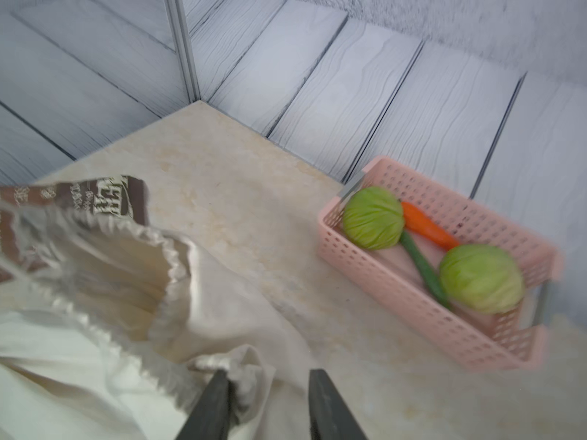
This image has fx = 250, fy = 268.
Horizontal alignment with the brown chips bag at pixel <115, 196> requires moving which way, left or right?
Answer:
left
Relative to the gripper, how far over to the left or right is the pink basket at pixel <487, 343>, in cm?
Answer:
right by 24.0
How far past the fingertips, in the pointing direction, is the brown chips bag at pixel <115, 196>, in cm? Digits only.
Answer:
34.4
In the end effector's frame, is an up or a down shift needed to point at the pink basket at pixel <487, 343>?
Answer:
down
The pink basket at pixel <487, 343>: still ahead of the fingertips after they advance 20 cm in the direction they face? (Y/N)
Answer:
N
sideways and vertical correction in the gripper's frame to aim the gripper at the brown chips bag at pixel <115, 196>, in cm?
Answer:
left by 27.0, down by 4.8
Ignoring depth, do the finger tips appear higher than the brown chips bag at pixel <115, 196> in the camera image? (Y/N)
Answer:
N
